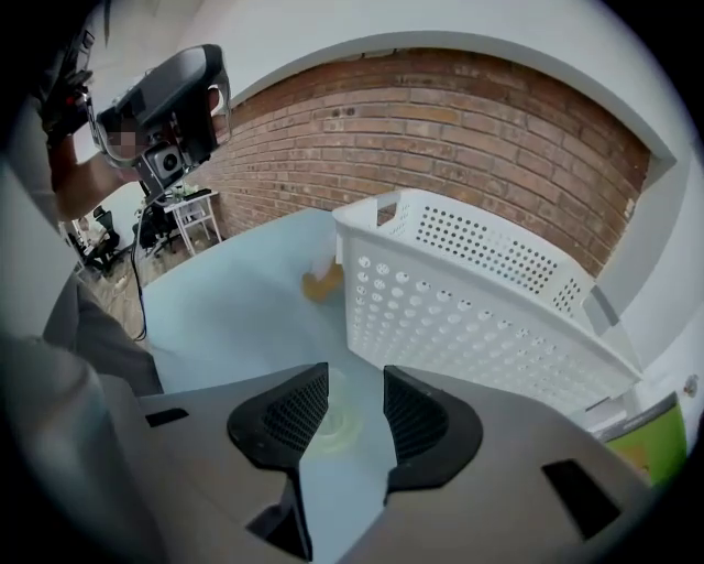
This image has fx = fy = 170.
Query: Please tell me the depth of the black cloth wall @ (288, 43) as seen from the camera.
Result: There isn't a black cloth wall in this view.
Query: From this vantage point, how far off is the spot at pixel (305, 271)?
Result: Somewhere near 42.0 centimetres.
